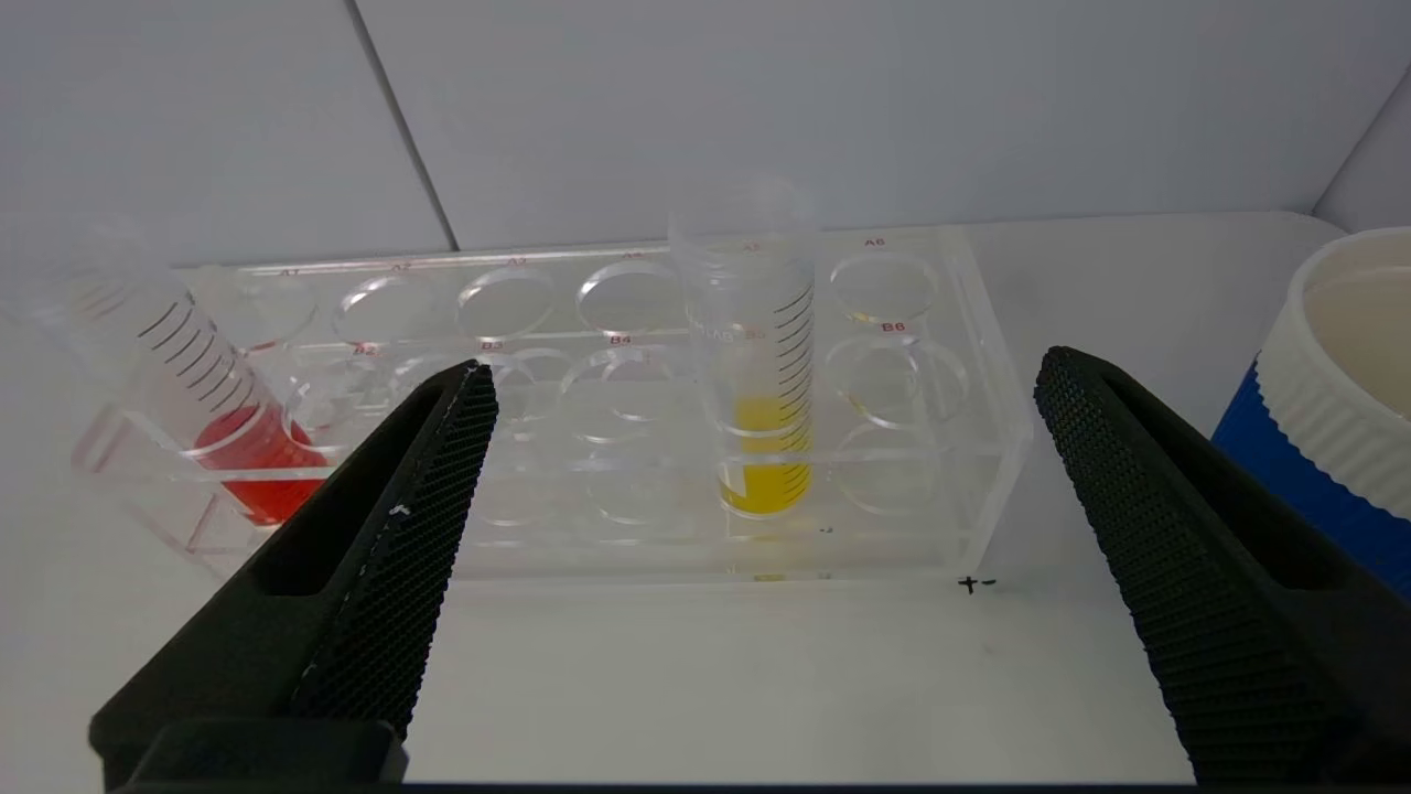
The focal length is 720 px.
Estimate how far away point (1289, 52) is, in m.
0.272
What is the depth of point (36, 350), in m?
0.323
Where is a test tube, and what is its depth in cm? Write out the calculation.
Position in the image: (742, 229)
Opposite edges: (692, 347), (811, 347)
Size in pixels = 811 - 692 = 119 px
Physical size: about 2.7 cm
Depth = focal length * physical size / size in pixels = 720 * 2.7 / 119 = 16.3 cm
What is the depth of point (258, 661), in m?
0.068
